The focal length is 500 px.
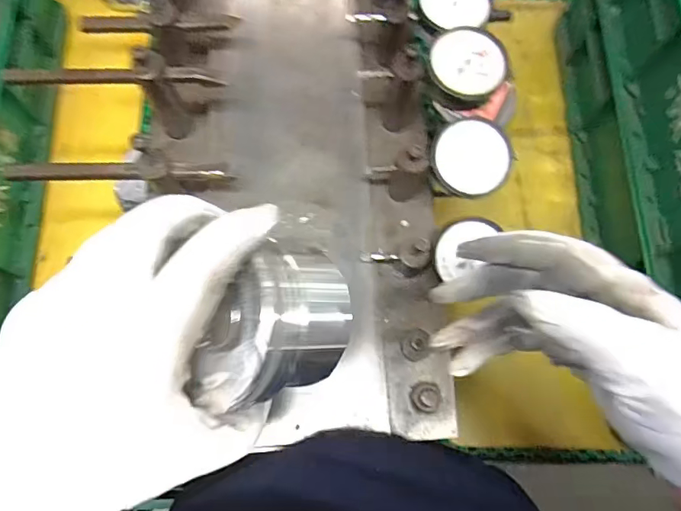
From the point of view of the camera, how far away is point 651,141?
17.16 inches

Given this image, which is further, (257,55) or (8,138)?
(8,138)

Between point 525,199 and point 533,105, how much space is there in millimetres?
118

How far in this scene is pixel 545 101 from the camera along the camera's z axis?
0.58m

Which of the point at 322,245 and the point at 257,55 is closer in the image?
the point at 322,245

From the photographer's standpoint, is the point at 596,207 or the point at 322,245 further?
the point at 596,207

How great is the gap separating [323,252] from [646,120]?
317 mm

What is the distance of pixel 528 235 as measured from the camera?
0.24 m

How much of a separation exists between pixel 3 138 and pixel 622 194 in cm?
58.7

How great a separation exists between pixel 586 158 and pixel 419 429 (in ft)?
1.22

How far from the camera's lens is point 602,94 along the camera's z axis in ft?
1.65

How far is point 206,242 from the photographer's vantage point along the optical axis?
19.4cm

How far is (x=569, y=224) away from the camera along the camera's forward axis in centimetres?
52.7

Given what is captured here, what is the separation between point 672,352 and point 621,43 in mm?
386

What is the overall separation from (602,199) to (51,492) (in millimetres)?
525

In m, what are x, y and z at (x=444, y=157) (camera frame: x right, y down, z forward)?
(0.071, -0.067, 0.338)

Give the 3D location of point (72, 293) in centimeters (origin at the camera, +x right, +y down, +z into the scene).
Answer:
(-10.9, 1.5, 20.3)

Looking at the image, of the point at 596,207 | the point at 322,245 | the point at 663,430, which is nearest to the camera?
the point at 663,430

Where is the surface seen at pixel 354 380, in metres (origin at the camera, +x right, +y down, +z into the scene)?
(0.010, 0.086, 0.342)

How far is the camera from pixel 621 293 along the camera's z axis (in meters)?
0.22

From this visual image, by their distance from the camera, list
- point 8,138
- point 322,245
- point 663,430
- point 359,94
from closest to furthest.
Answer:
1. point 663,430
2. point 322,245
3. point 359,94
4. point 8,138

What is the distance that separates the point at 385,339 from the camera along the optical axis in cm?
35.6

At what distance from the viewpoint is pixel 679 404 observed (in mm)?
194
